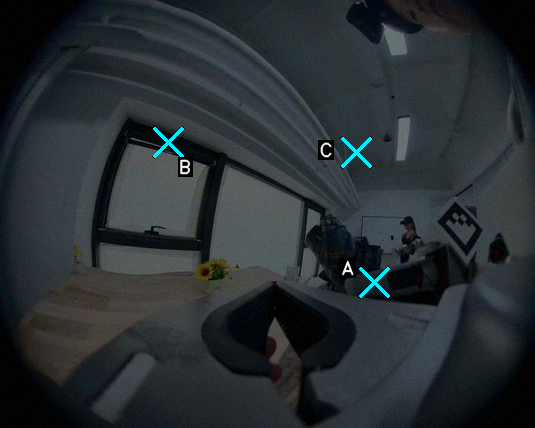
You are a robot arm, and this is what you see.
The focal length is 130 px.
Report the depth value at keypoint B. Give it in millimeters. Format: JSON {"answer_mm": 790}
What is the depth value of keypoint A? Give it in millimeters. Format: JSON {"answer_mm": 99}
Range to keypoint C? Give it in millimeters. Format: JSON {"answer_mm": 2527}
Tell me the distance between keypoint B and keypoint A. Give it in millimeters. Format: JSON {"answer_mm": 1349}
